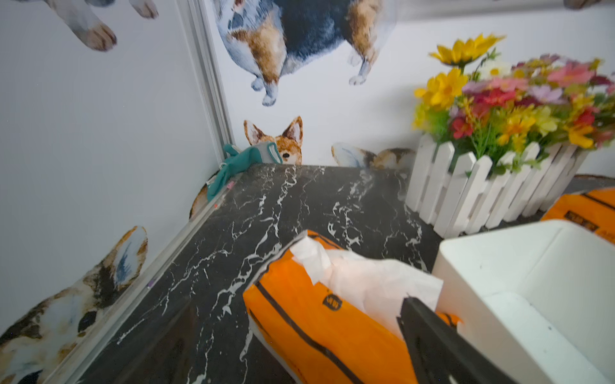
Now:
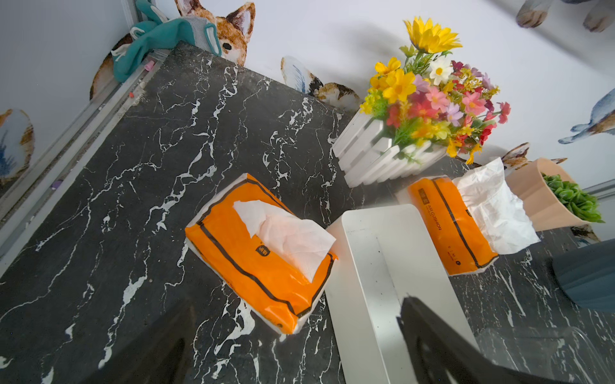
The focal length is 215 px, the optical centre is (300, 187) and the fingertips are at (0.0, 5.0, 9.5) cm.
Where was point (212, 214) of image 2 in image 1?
[270, 271]
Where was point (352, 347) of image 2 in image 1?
out of view
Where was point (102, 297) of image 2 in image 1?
out of view
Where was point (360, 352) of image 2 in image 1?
out of view
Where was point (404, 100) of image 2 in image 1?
[461, 96]
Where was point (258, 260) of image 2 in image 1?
[329, 318]
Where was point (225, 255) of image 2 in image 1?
[287, 319]
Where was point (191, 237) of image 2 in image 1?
[249, 303]
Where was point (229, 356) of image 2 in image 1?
out of view
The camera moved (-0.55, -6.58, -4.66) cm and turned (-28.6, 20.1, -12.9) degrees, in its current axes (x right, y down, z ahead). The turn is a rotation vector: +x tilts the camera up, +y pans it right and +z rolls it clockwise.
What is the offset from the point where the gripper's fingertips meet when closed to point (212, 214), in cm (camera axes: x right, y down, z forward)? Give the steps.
Match in image 1: (270, 271)
Lens distortion: small
Corrected for the turn = (270, 271) rotated by (28.6, -20.1, 12.9) degrees = (181, 144)
Shift in y = 144 - 214 = -70 px
Pixels from centre = 144 - 187 = -43 px
Depth = (focal length × move down - pixels from centre × move ahead) / shift = (215 × (-6.58) - (-43) × (-4.66)) / (-70) = (-1414.7 - 200.38) / (-70) = -1615.08 / (-70) = 23.1 cm
Right of the camera ≈ -9.4 cm
Down from the camera ≈ 2.7 cm
From the fingertips = (right, down, depth) - fingertips = (-9.4, 2.7, 23.1) - (0.0, 5.0, 9.5) = (-9.4, -2.3, 13.6) cm
Is that point where the fingertips would close? no
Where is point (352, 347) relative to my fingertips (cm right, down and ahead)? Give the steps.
Match in image 1: out of view, so can't triangulate
Depth by eye ≈ 24.0 cm
Right of the camera ≈ 5.9 cm
Down from the camera ≈ 16.8 cm
From the fingertips = (right, down, depth) - fingertips = (5.9, 16.8, 24.0) - (0.0, 5.0, 9.5) = (5.9, 11.8, 14.5) cm
Is that point where the fingertips would close? no
